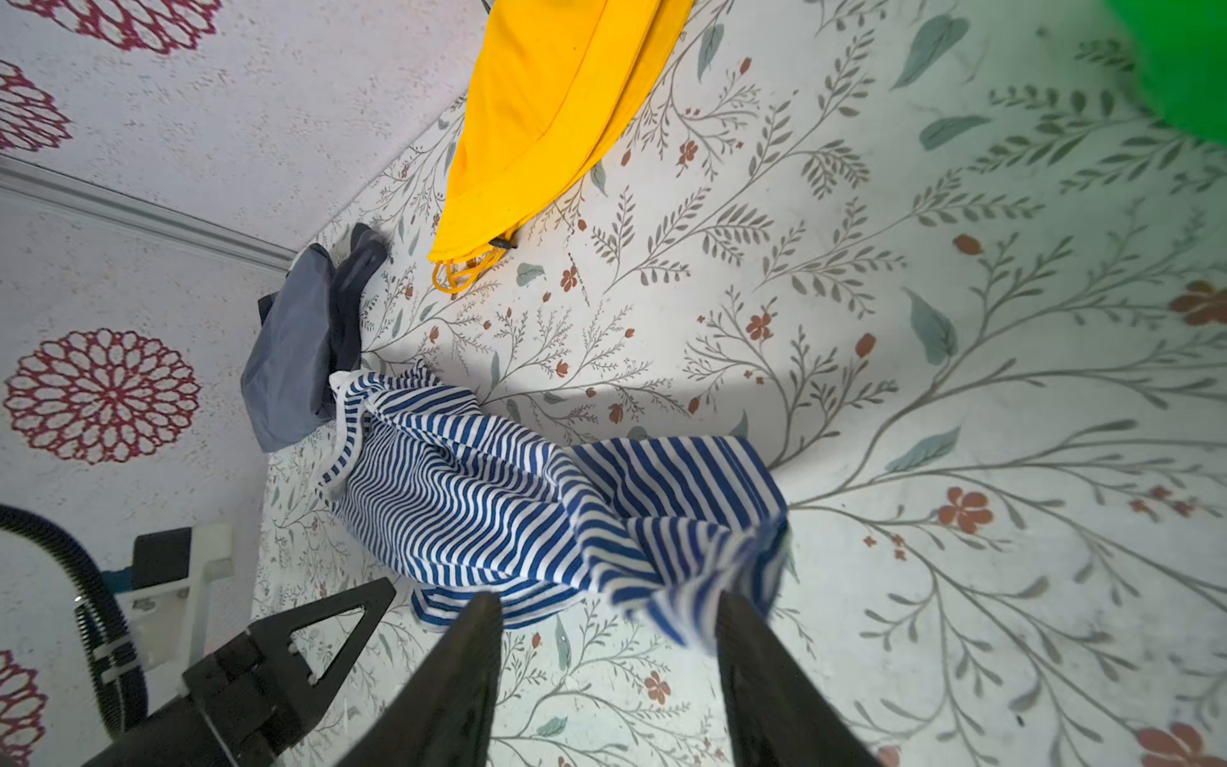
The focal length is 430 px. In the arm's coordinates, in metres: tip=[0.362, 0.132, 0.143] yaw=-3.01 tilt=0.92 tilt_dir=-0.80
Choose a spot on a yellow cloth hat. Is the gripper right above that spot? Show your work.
Yellow cloth hat: pixel (572, 59)
Going straight down, the gripper lands at: (786, 551)
Gap right in the image ≈ -0.118 m
Gap up in the image ≈ 0.310 m
Image right, in the arm's axes = (cos(yaw), sin(yaw)) = (cos(-3.01), sin(-3.01)) = (-0.991, -0.131)
Image up, in the arm's axes = (-sin(yaw), cos(yaw)) = (0.131, -0.991)
Move = gap right × image right + gap up × image up = -0.118 × (-0.991, -0.131) + 0.310 × (0.131, -0.991) = (0.158, -0.292) m
New position = tip + move = (0.362, 0.132) + (0.158, -0.292) = (0.520, -0.160) m
Distance to move = √(0.158² + (-0.292)²) = 0.332 m
Lined up (within 0.02 m)? 0.332 ≥ 0.02, so no
